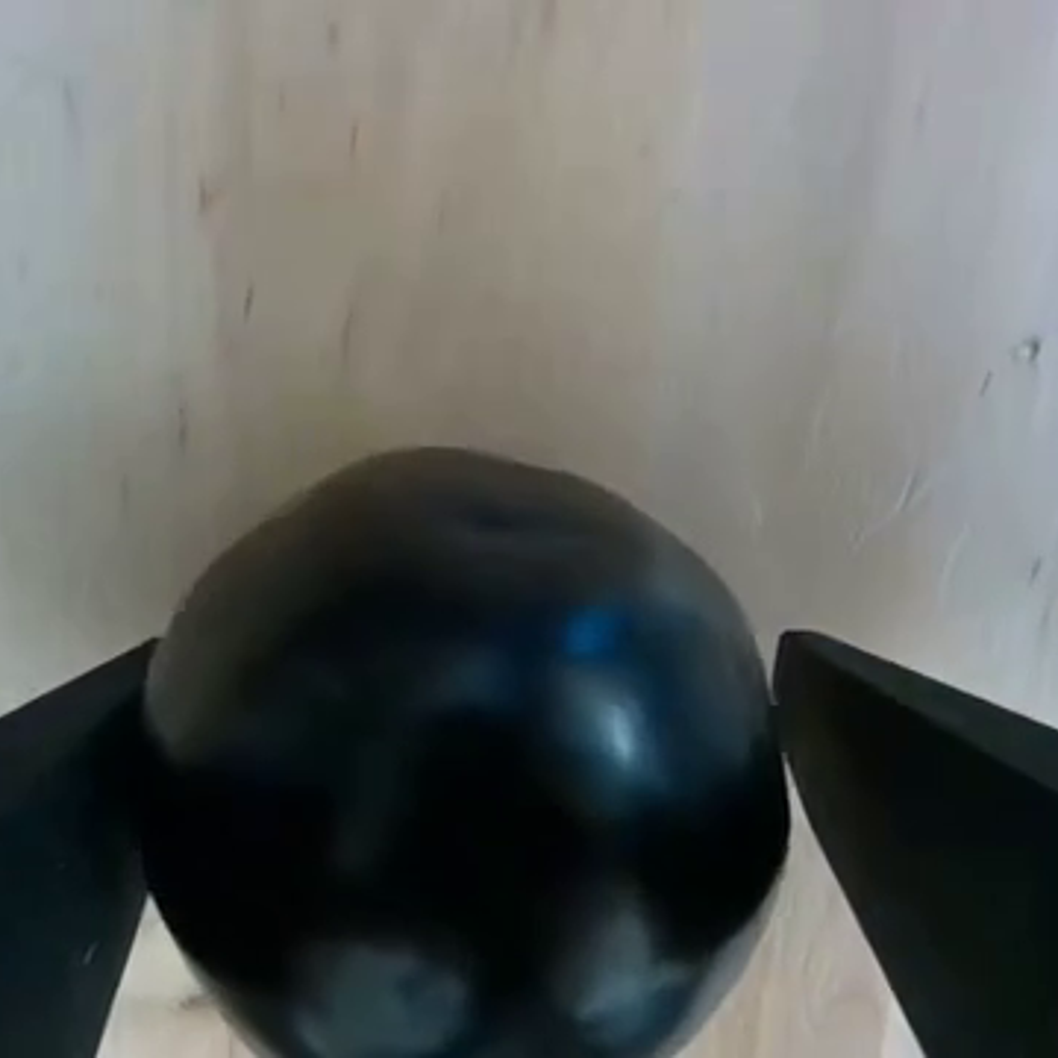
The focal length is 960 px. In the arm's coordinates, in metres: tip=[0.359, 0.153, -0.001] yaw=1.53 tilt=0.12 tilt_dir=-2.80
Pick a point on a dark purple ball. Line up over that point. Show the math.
Dark purple ball: at (465, 762)
Where the gripper would land: (505, 687)
Error right in the picture ≈ -0.005 m
Error up in the picture ≈ 0.011 m, ignoring height (the point only appears below the landing spot because of the viewpoint)
Picture right, in the arm's axes = (cos(yaw), sin(yaw)) = (cos(1.53), sin(1.53)) = (0.041, 0.999)
Picture up, in the arm's axes = (-sin(yaw), cos(yaw)) = (-0.999, 0.041)
Move = error right * picture right + error up * picture up = -0.005 * (0.041, 0.999) + 0.011 * (-0.999, 0.041) = (-0.011, -0.005) m
New position = tip + move = (0.359, 0.153) + (-0.011, -0.005) = (0.348, 0.148) m
Distance to move = sqrt((-0.011)^2 + (-0.005)^2) = 0.012 m
Lined up before moving (within 0.02 m)? 0.012 < 0.02, so yes
